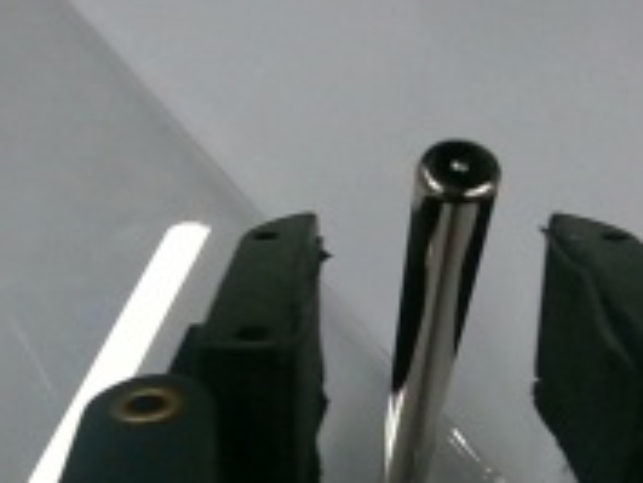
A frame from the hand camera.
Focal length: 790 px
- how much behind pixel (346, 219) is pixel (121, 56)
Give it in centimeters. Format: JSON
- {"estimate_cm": 2.8}
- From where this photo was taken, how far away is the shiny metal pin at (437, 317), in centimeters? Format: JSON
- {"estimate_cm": 8.0}
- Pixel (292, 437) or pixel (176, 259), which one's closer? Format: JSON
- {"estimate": "pixel (292, 437)"}
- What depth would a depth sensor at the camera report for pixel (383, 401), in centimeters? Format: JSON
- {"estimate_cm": 12.1}
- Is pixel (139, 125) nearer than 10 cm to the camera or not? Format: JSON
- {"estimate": false}
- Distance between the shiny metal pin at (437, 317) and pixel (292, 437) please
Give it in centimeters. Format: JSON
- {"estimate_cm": 1.9}
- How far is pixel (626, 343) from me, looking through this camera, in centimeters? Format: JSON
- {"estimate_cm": 7.7}
